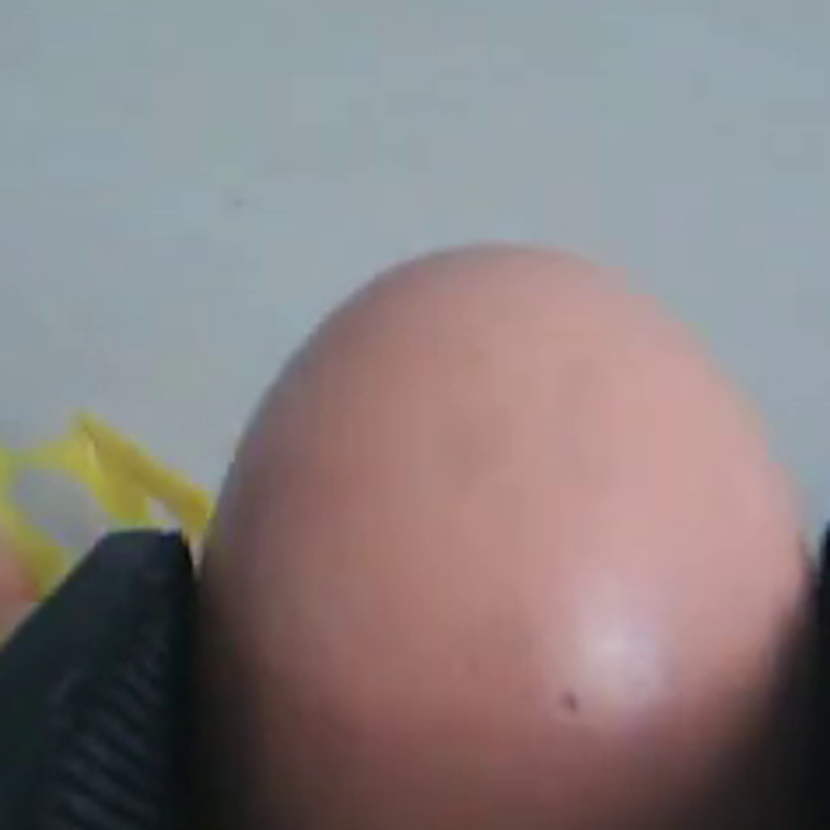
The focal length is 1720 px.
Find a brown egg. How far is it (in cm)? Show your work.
Location: (506, 579)
Opposite edges: (201, 663), (807, 663)
Size in the image = 807 − 201 = 606 px
Actual size ≈ 3.7 cm
Distance from the camera = focal length × actual size / size in the image = 1720 × 3.7 / 606 = 10.5 cm
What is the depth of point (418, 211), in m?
0.40
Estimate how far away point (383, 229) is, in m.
0.40
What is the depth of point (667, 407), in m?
0.11
